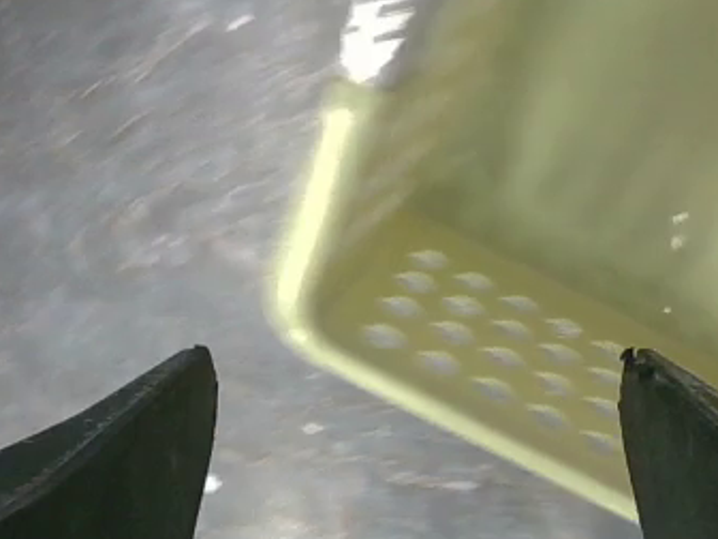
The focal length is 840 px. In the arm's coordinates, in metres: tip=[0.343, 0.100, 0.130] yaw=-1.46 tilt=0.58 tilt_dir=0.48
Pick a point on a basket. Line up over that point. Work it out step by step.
Basket: at (560, 176)
Going straight down, the gripper lands at: (505, 190)
Offset right in the picture ≈ 0.017 m
Offset up in the picture ≈ 0.005 m
Picture right, in the arm's axes = (cos(yaw), sin(yaw)) = (cos(-1.46), sin(-1.46)) = (0.111, -0.994)
Picture up, in the arm's axes = (-sin(yaw), cos(yaw)) = (0.994, 0.111)
Move = offset right × picture right + offset up × picture up = 0.017 × (0.111, -0.994) + 0.005 × (0.994, 0.111) = (0.007, -0.016) m
New position = tip + move = (0.343, 0.100) + (0.007, -0.016) = (0.350, 0.084) m
Length of the move = √(0.007² + (-0.016)²) = 0.017 m
Lined up already (within 0.02 m)? 0.017 < 0.02, so yes
